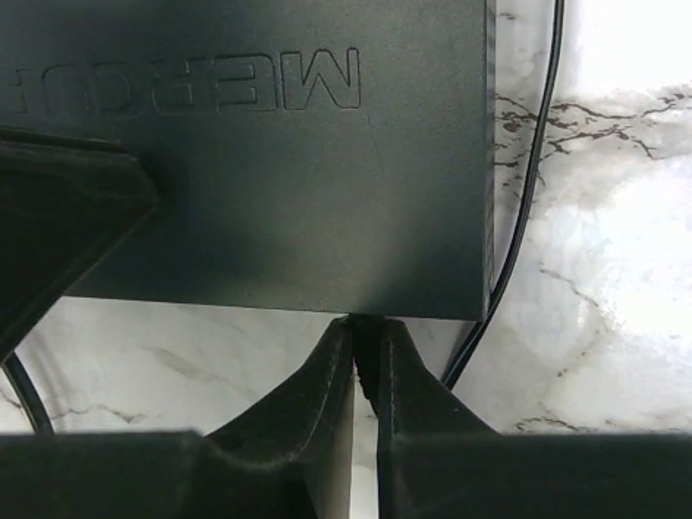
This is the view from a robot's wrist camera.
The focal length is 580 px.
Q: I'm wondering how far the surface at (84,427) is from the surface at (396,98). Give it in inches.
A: 6.2 in
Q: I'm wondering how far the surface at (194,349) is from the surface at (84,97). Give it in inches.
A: 3.1 in
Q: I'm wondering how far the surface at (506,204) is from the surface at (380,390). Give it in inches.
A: 2.3 in
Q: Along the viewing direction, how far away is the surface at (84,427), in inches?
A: 7.8 in
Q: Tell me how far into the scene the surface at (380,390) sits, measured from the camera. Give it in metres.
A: 0.097 m
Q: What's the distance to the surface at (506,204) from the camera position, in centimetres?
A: 13.3 cm
